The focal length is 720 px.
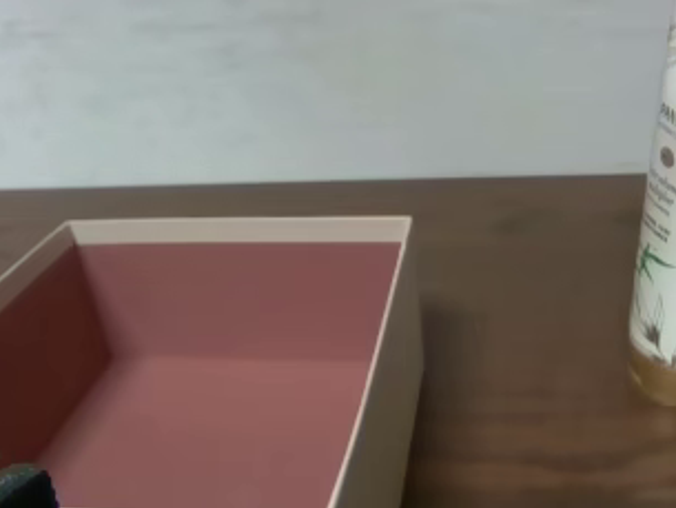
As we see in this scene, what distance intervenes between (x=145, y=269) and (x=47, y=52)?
328 mm

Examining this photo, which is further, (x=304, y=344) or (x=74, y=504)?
(x=304, y=344)

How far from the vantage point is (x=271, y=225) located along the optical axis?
0.37 meters

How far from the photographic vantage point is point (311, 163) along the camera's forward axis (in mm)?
632

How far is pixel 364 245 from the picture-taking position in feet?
1.18

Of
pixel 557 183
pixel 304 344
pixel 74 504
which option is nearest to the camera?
pixel 74 504

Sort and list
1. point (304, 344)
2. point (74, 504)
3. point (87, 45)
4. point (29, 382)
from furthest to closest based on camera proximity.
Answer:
1. point (87, 45)
2. point (304, 344)
3. point (29, 382)
4. point (74, 504)

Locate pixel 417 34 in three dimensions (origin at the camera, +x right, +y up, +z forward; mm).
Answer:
(63, 170, 557)

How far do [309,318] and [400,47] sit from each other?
0.27 metres

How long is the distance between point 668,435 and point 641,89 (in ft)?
1.03

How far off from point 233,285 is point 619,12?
35.1cm

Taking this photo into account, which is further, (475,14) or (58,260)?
(475,14)

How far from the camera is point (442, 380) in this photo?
38.1 centimetres

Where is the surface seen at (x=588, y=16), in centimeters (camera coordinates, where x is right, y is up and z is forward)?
(18.7, 17.6, 52.3)

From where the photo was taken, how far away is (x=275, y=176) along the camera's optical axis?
645 mm

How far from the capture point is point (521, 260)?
18.81 inches

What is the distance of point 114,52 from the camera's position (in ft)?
2.03

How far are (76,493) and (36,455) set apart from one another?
1.57 inches

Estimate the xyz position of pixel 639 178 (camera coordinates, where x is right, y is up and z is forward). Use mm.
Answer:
(245, 61, 566)

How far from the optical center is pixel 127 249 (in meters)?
0.39

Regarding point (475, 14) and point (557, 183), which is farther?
point (557, 183)

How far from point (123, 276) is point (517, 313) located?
0.23m

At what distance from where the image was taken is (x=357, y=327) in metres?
0.39
